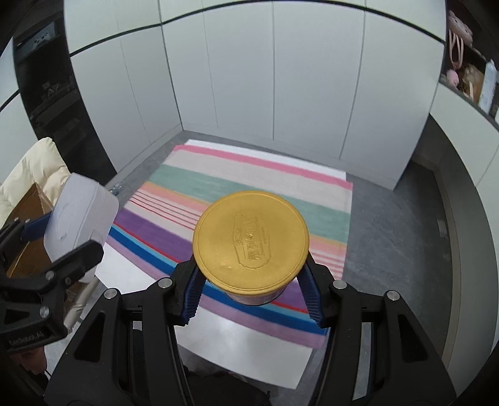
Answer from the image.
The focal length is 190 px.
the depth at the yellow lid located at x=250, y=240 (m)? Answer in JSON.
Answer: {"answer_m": 0.087}
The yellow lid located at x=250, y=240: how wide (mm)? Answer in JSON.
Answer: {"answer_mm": 55}
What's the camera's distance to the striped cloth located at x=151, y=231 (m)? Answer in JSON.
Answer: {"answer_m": 0.402}
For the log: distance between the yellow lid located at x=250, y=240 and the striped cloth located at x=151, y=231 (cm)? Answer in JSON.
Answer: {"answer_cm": 39.5}
